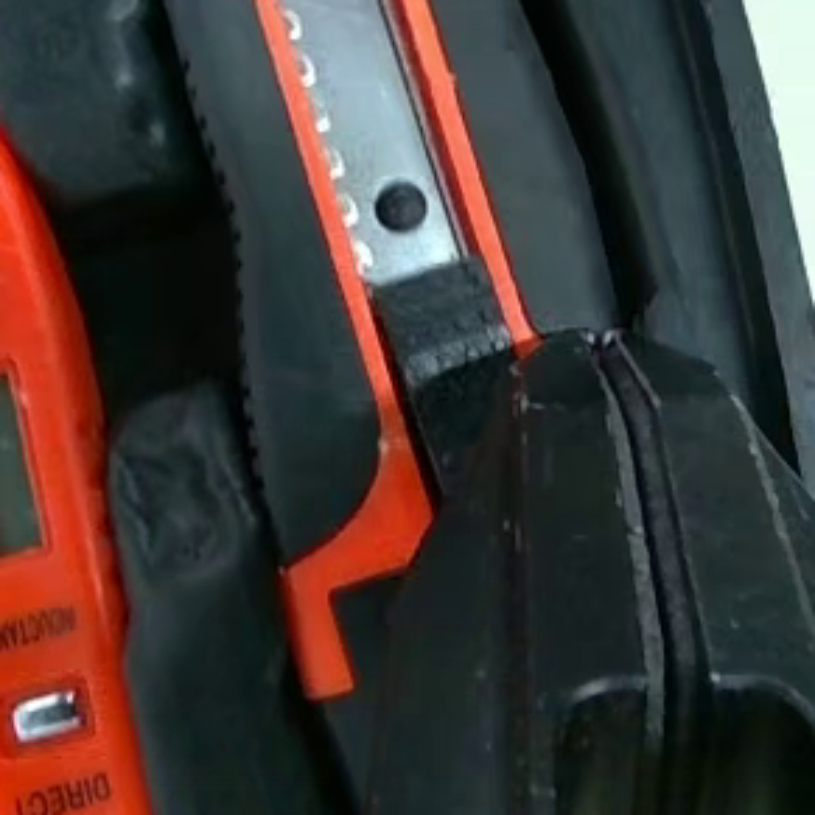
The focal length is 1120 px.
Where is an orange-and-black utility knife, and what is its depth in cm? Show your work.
Position in the image: (320, 79)
Endpoints: (232, 206), (473, 154)
Span in pixels = √((473 − 232)² + (206 − 154)²) = 247 px
Actual span ≈ 2.2 cm
Depth = focal length × actual span ÷ span in pixels = 1120 × 2.2 ÷ 247 = 10.0 cm
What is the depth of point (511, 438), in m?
0.08
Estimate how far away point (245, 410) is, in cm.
9.7
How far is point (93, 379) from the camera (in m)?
0.10
